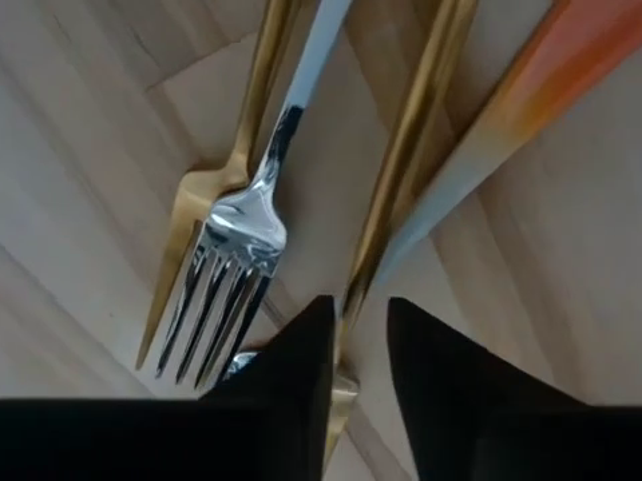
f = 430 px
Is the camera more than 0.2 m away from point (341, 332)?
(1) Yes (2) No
(2) No
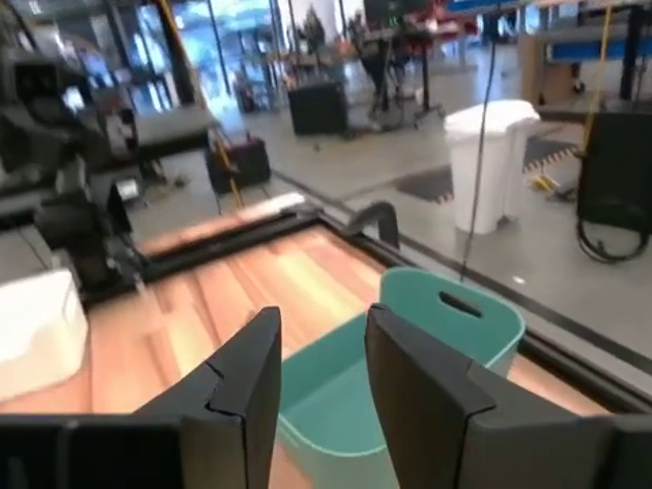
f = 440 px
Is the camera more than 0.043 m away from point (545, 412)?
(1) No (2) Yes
(2) Yes
